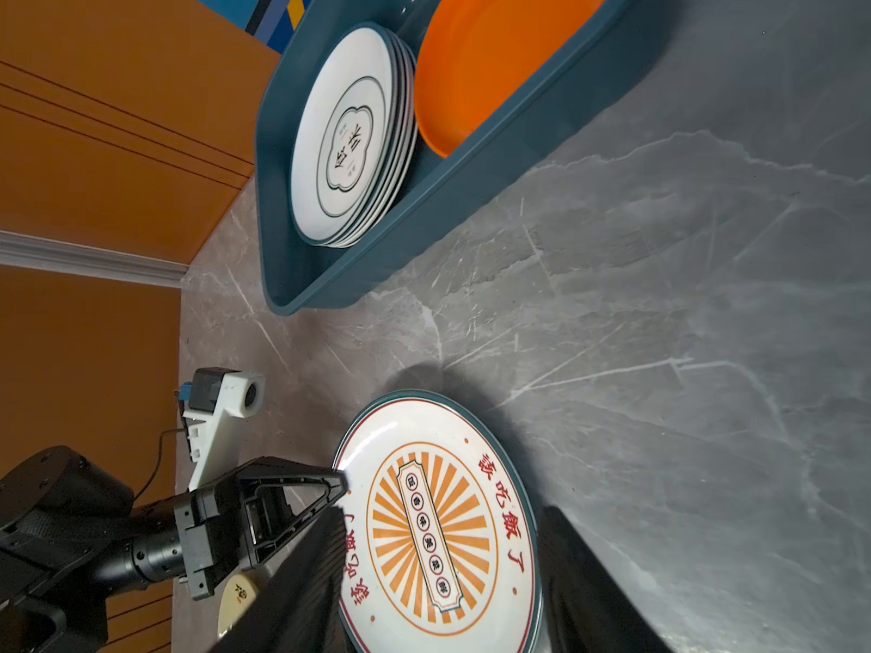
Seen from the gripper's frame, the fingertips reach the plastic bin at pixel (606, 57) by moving 76 millimeters right, 110 millimeters up and 129 millimeters forward.
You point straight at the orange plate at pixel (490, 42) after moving 38 millimeters right and 132 millimeters up.
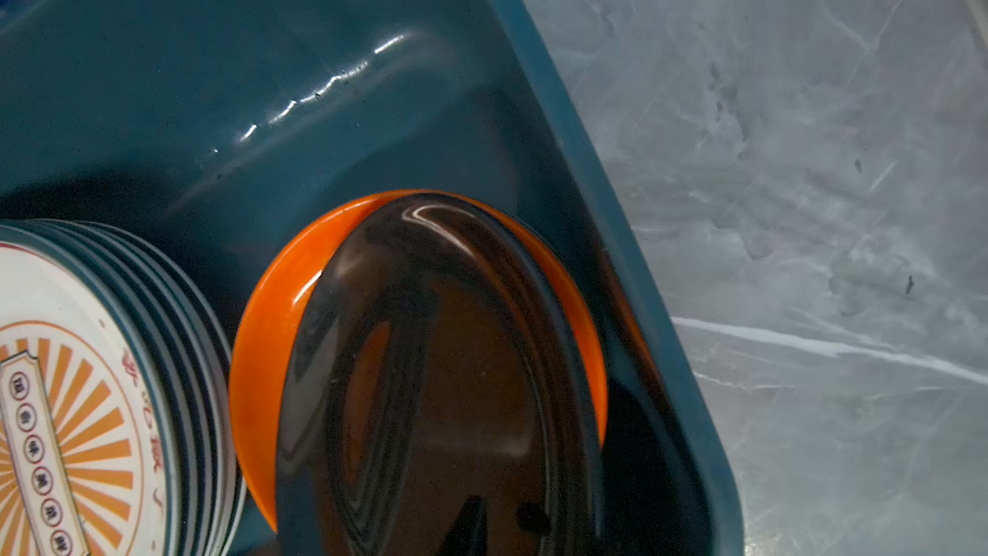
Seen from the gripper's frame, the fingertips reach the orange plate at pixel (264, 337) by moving 110 millimeters left, 2 millimeters up and 75 millimeters forward.
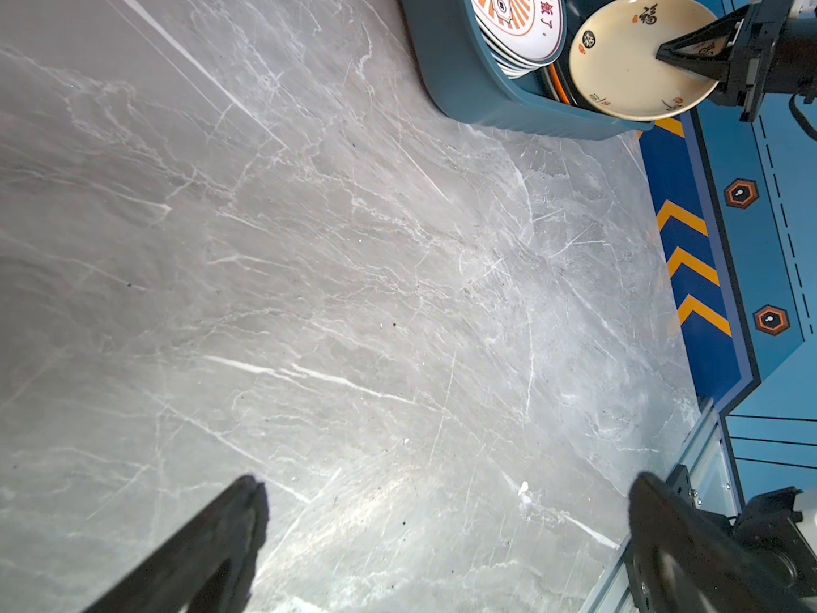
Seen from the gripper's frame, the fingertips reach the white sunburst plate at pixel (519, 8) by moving 72 millimeters right, 139 millimeters up and 355 millimeters forward.
